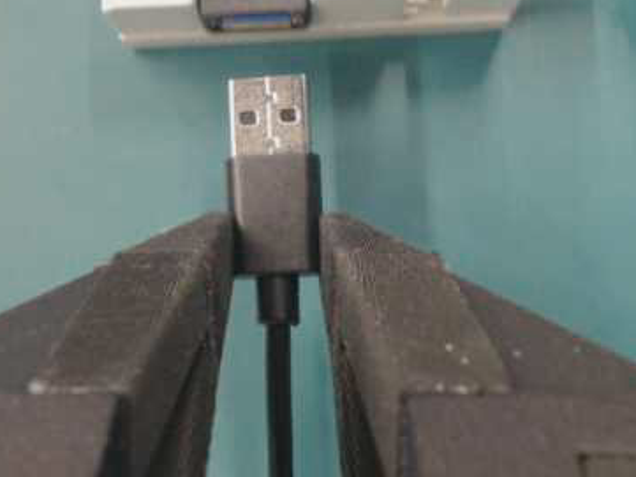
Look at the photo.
Relative to the camera, the surface at (539,20) sits at a depth of 18 centimeters.
Relative to the camera, the surface at (605,131) sits at a depth of 18 centimeters.
Relative to the camera, the surface at (13,180) sits at a depth of 18 centimeters.
Relative to the camera, the surface at (580,178) sits at a depth of 18 centimeters.
Relative to the camera, the surface at (141,69) sits at a depth of 18 centimeters.
Relative to the camera, the surface at (29,168) sits at a depth of 18 centimeters.
The distance between the camera and the surface at (388,115) comes out to 18 centimeters.
Measured point to point, the surface at (388,115) and the surface at (141,69) are 4 centimeters apart.
